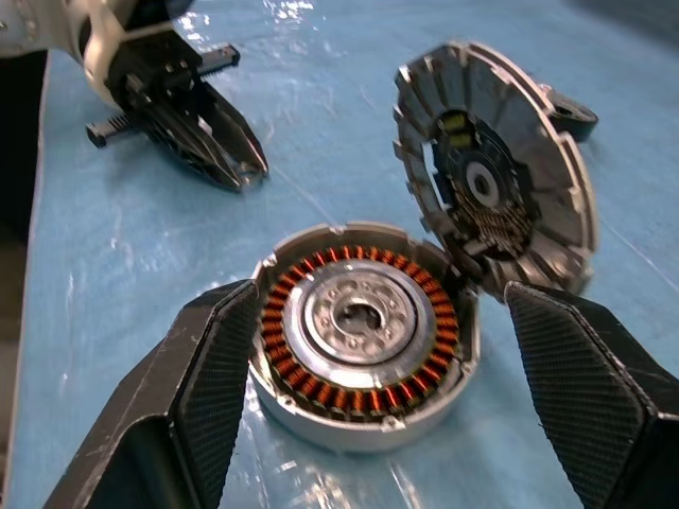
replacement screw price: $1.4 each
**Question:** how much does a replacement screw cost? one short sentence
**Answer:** a replacement screw costs $1.4.

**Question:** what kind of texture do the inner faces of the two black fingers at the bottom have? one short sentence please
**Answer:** they have a fine ridged, grid-like texture.

**Question:** What's the range from the camera to the surface at (524, 238) in centimeters? Reply in plain English.
**Answer:** The camera is separated from the surface at (524, 238) by 12.9 centimeters.

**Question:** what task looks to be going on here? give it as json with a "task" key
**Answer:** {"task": "taking apart or putting together an electric motor"}

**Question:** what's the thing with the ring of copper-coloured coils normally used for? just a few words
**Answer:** turning electricity into rotation

